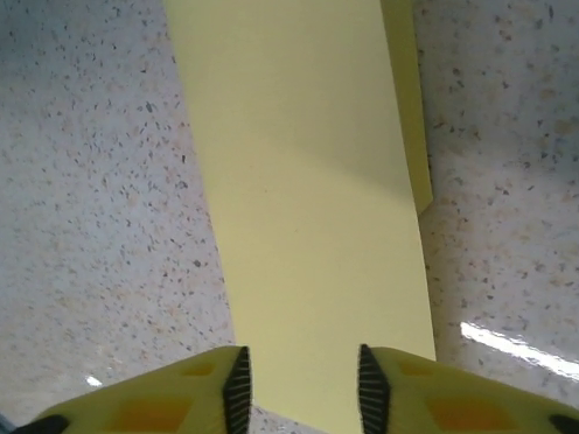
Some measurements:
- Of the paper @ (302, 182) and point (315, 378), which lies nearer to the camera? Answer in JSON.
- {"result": "paper @ (302, 182)"}
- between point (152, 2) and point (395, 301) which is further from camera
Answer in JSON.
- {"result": "point (152, 2)"}
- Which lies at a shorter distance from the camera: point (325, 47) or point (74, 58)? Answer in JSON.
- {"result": "point (325, 47)"}
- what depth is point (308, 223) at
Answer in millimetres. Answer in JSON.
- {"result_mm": 162}
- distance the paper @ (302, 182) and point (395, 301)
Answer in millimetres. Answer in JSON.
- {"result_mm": 50}
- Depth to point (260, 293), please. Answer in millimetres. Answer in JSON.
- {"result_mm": 188}
